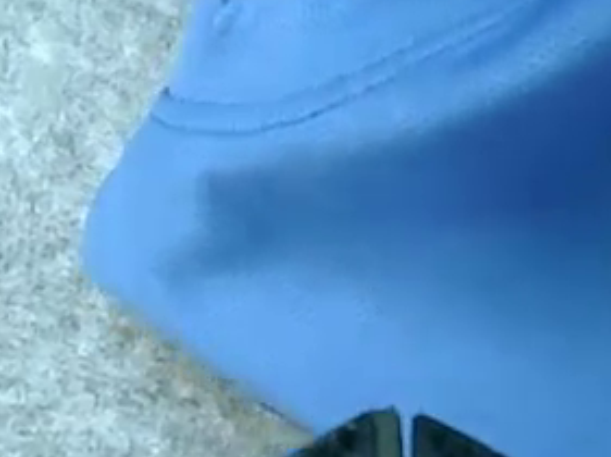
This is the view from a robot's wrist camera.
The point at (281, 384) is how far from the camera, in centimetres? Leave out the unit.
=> 17.1
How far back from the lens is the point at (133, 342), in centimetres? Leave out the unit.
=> 21.5
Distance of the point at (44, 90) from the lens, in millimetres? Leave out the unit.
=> 206
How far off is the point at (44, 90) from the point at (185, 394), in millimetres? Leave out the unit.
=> 68
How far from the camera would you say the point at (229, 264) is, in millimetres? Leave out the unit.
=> 167
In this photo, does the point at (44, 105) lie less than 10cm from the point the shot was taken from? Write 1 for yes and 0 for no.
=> 0
